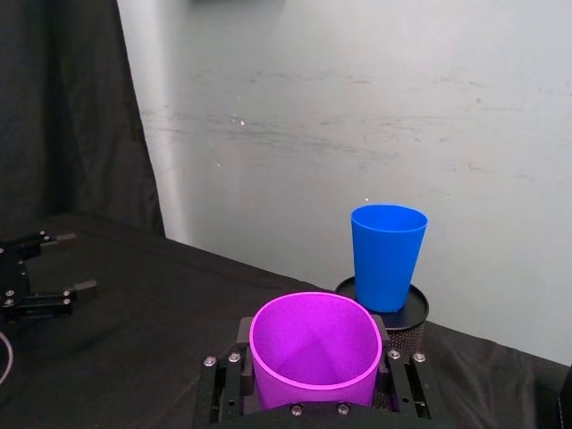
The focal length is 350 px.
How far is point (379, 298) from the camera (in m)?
0.303
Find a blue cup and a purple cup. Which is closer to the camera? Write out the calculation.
Blue cup: at (386, 265), depth ≈ 28.5 cm
Purple cup: at (315, 340), depth ≈ 16.4 cm
Depths: 16.4 < 28.5
Closer: purple cup
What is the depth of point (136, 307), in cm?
47.2
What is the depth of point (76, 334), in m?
0.422
